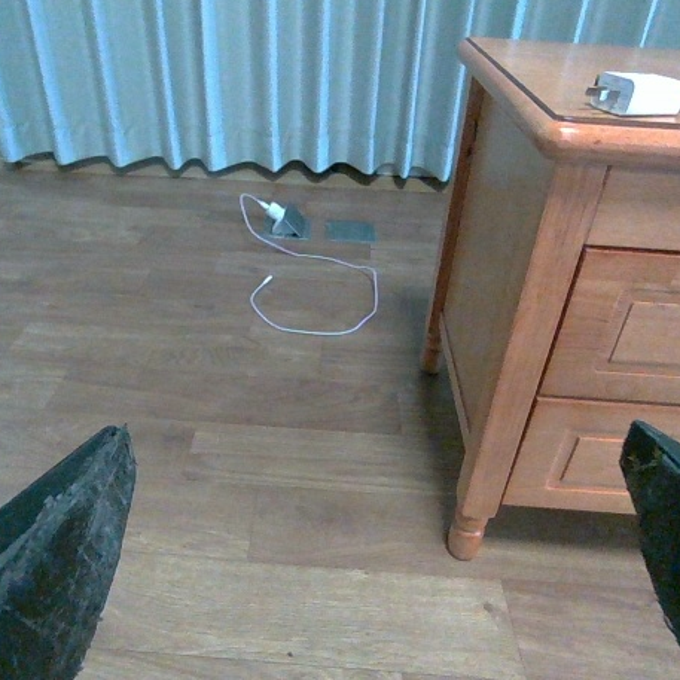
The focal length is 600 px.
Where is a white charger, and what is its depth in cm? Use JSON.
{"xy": [619, 92], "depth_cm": 39.5}
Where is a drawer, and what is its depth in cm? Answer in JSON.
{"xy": [662, 329], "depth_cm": 48.2}
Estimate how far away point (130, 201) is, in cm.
155.1
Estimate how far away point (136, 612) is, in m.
0.63
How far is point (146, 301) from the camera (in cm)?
114.8
